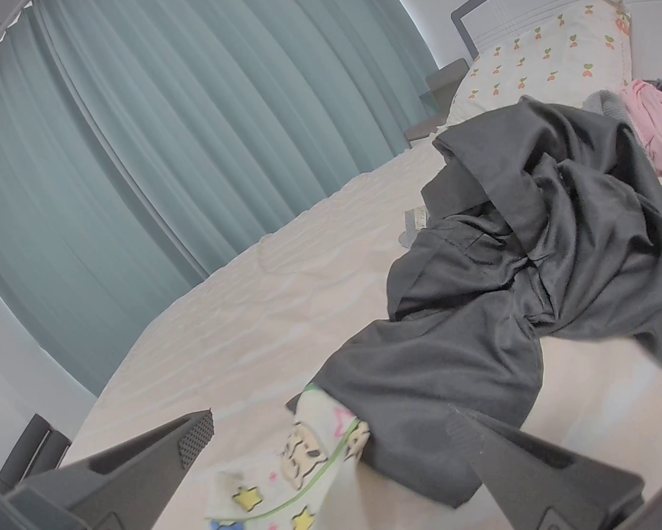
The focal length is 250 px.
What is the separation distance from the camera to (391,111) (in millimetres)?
1247

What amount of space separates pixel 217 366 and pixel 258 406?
0.494 ft

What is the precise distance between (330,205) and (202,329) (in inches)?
21.02

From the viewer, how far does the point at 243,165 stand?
1143 mm

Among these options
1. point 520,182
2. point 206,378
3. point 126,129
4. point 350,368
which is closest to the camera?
point 520,182

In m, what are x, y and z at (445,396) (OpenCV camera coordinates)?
(0.061, 0.068, 0.114)

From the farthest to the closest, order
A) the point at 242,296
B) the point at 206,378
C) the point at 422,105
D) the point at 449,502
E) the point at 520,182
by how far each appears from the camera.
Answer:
the point at 422,105 → the point at 242,296 → the point at 206,378 → the point at 520,182 → the point at 449,502

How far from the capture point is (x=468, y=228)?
0.497 ft

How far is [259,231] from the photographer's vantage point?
4.147 feet

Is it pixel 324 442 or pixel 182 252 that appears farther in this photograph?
pixel 182 252

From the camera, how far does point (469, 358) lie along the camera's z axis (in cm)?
12.4

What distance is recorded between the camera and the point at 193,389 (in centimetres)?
31.6

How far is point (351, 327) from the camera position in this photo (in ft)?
0.80

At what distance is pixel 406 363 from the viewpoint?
0.451ft

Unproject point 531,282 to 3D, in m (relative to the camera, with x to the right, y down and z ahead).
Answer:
(0.119, 0.008, 0.124)

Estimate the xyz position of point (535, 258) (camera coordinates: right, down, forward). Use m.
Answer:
(0.120, -0.006, 0.124)

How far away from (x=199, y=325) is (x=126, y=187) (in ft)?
3.48

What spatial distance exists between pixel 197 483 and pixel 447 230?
0.30 meters

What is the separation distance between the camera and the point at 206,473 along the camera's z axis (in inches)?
6.74

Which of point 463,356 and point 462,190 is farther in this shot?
point 462,190

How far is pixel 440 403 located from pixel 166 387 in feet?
1.52

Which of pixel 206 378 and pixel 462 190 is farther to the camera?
pixel 206 378

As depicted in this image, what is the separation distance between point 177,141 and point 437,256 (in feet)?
4.40
